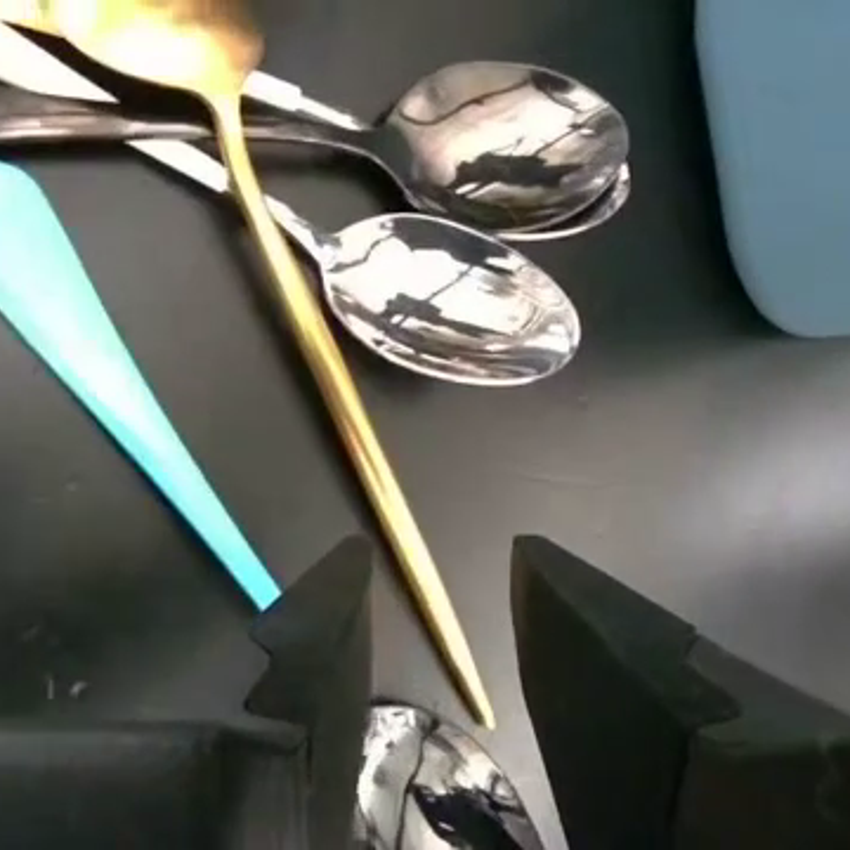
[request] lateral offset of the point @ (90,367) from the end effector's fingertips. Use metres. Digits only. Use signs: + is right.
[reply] -0.055
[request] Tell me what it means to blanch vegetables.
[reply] Boil briefly, then cool in ice water.
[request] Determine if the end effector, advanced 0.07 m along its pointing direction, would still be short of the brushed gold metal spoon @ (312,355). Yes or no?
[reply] no
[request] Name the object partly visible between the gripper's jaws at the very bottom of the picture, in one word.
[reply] Spoon
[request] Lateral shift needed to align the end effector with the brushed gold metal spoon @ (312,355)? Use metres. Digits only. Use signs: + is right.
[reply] -0.020
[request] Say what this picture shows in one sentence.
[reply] Two black gripper jaws reach toward several silver spoons, a gold utensil and a turquoise tapered object on a dark surface, with part of a blue-grey object at the upper right.
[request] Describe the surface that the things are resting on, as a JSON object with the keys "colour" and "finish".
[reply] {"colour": "dark grey", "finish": "smooth, slightly shiny"}
